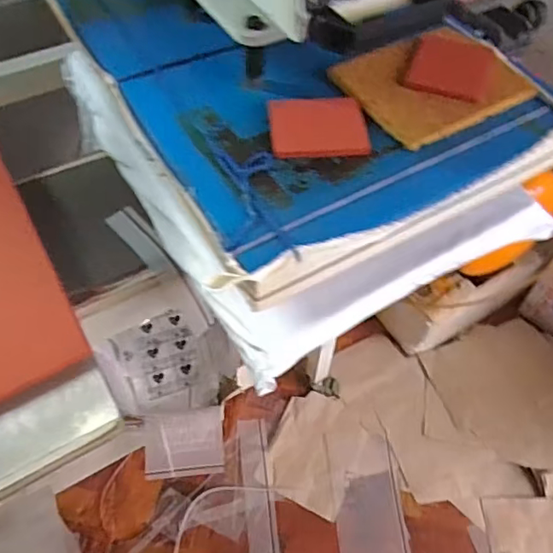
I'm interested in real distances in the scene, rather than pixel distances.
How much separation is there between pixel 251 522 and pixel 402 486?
38.5 cm

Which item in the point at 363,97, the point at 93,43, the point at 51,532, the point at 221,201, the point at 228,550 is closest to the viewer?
the point at 221,201

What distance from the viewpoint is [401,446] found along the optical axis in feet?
4.546

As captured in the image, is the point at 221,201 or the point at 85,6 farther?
the point at 85,6

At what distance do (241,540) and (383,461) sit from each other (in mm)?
401

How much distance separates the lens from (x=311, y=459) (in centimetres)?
137.4

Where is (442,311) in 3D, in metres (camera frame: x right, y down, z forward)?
(0.432, 0.092, 1.399)

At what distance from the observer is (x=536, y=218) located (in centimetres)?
67.2

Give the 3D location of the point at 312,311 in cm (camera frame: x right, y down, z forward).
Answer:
(3.9, 3.7, 58.1)

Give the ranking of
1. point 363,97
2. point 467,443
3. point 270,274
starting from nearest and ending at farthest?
1. point 270,274
2. point 363,97
3. point 467,443

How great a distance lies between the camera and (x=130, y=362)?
1.183 meters

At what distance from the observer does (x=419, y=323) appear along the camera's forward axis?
1.536 m

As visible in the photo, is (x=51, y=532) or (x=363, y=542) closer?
(x=51, y=532)

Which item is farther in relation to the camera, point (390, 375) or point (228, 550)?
point (390, 375)

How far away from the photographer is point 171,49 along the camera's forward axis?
2.036 feet

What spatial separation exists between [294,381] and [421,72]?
106.5 centimetres

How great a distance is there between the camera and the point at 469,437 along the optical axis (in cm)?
137.6

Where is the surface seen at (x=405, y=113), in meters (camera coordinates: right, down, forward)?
(0.129, -0.162, 0.535)

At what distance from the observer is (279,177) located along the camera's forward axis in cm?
49.3

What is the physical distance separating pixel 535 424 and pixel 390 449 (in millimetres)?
372

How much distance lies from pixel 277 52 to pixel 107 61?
196mm

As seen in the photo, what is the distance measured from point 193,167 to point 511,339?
1361 mm

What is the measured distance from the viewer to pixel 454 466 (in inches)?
53.30
